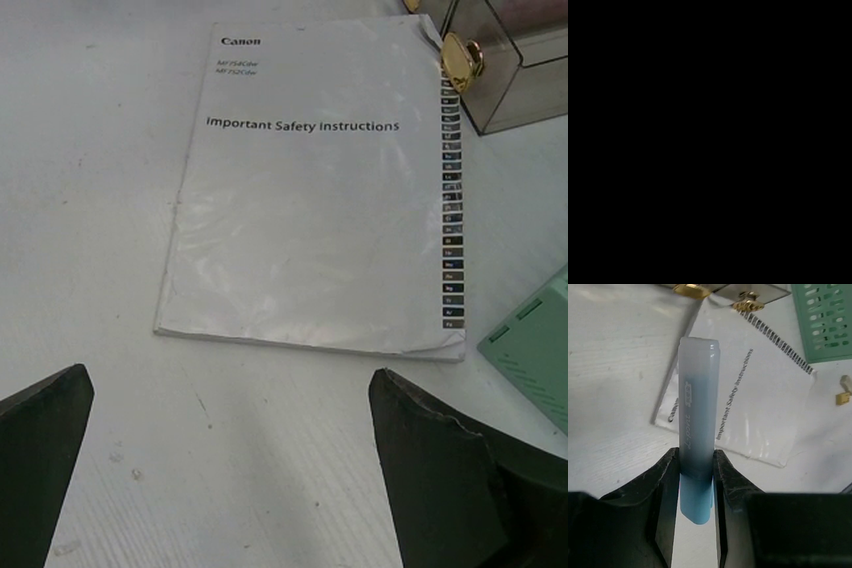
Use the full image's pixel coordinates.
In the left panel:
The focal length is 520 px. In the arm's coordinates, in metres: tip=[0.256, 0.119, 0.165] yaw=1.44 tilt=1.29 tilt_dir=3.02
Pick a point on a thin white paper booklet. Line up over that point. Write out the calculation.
Thin white paper booklet: at (309, 197)
Going straight down, the gripper lands at: (242, 459)
Offset right in the image ~ 0.042 m
Offset up in the image ~ 0.165 m
Image right, in the arm's axes = (cos(yaw), sin(yaw)) = (cos(1.44), sin(1.44)) = (0.130, 0.991)
Image up, in the arm's axes = (-sin(yaw), cos(yaw)) = (-0.991, 0.130)
Move = offset right * image right + offset up * image up = 0.042 * (0.130, 0.991) + 0.165 * (-0.991, 0.130) = (-0.158, 0.063) m
Target = tip + move = (0.256, 0.119) + (-0.158, 0.063) = (0.098, 0.182) m
Distance to move = sqrt((-0.158)**2 + 0.063**2) = 0.170 m
Lined up already (within 0.02 m)? 0.170 >= 0.02, so no
